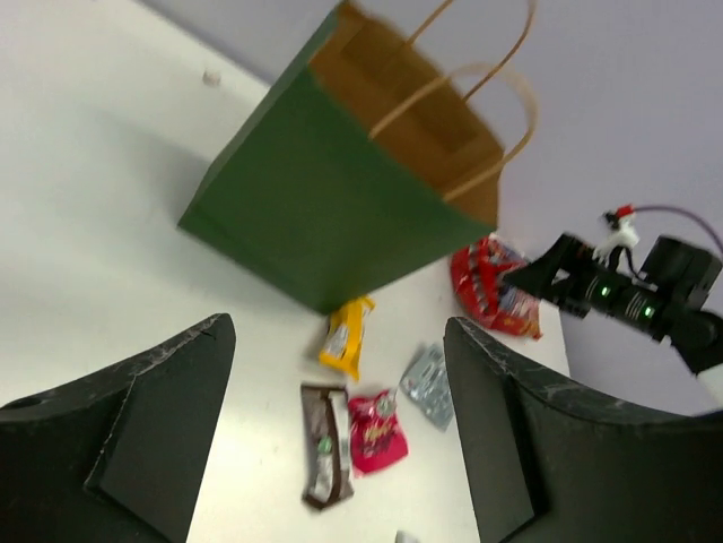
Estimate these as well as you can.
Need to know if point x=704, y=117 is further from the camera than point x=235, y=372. yes
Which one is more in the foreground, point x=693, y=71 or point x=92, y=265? point x=92, y=265
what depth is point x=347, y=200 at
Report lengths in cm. 36.0 centimetres
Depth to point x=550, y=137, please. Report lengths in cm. 71.0 centimetres
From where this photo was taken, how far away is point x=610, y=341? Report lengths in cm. 91.9 centimetres
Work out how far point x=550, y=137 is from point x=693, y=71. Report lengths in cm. 19.1 centimetres
